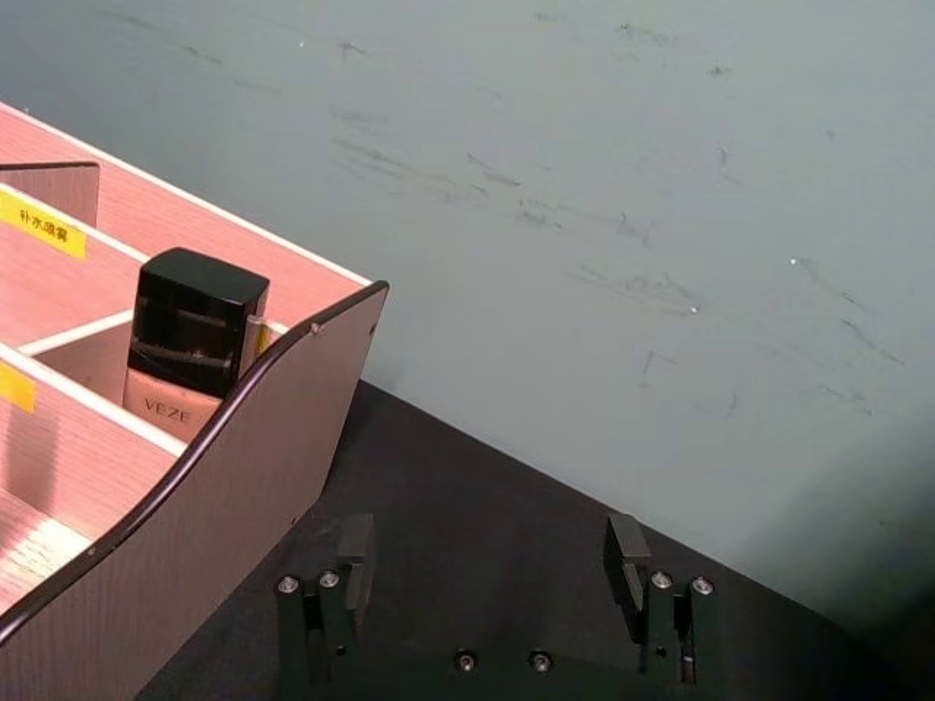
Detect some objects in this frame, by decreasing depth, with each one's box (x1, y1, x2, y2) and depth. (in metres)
- cosmetic bottle with black cap: [123, 248, 270, 441]; 0.194 m
- pink wooden organizer box: [0, 104, 389, 701]; 0.155 m

